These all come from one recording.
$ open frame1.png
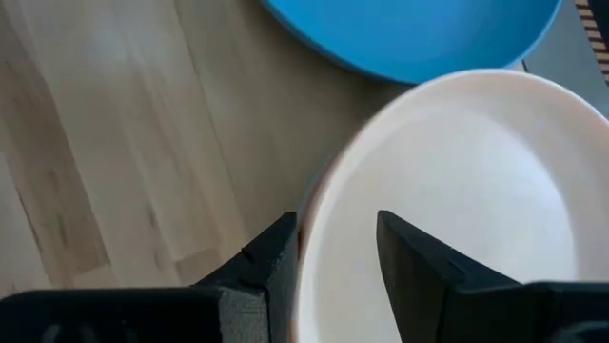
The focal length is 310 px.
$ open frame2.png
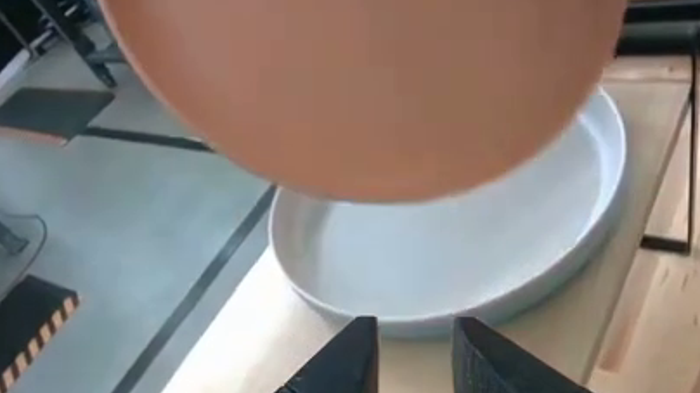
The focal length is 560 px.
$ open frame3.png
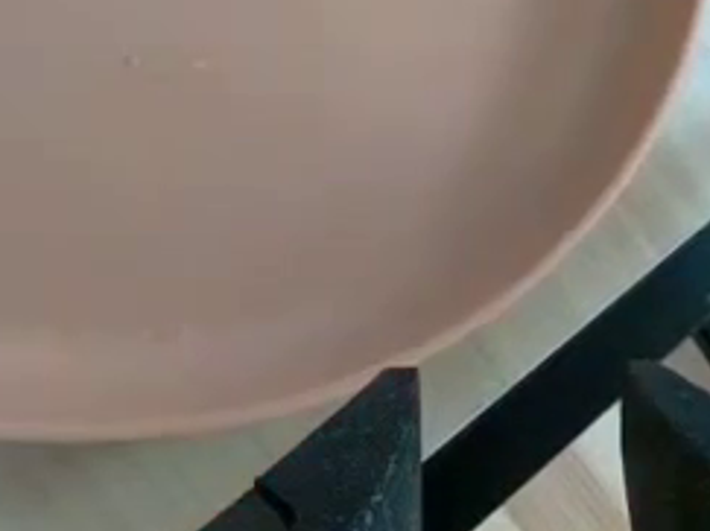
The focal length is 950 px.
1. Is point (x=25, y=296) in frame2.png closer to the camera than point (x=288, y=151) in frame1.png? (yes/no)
No.
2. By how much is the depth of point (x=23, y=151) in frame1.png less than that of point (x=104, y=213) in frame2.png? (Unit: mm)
2339 millimetres.
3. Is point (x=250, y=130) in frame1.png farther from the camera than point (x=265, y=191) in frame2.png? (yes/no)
No.
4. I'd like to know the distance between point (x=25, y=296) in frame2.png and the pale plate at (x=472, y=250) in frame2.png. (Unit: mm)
2534 millimetres.
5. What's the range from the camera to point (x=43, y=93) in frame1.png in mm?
252 millimetres.
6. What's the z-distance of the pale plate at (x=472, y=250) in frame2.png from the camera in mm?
275 millimetres.
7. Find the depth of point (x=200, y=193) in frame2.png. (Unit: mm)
2377 millimetres.
